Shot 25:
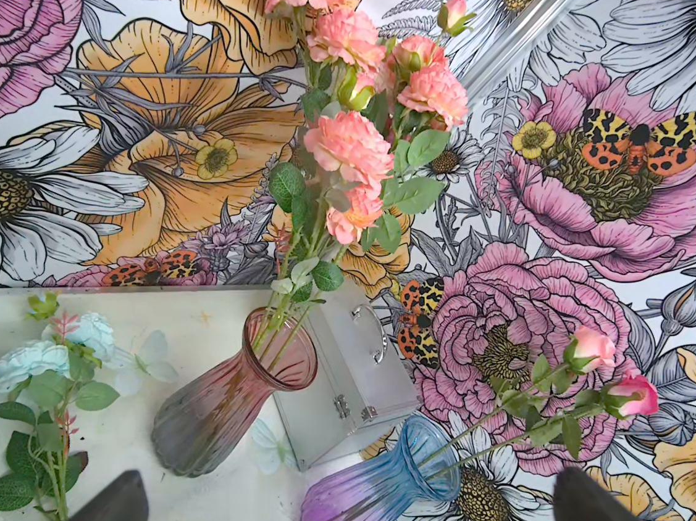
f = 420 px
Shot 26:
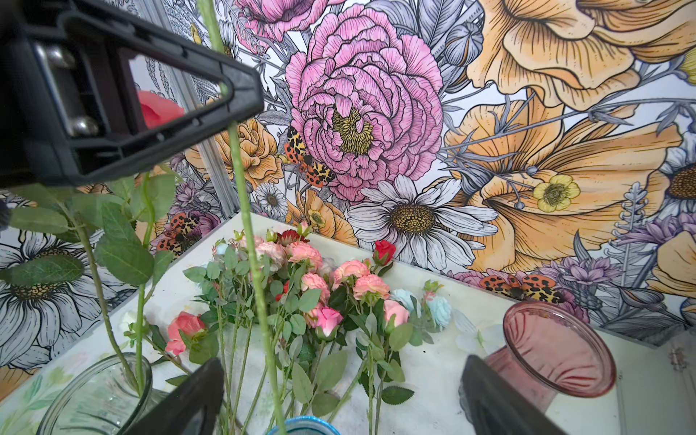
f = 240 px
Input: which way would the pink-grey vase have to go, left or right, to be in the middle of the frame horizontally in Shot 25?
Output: right
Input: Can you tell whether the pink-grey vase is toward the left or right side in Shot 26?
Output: right
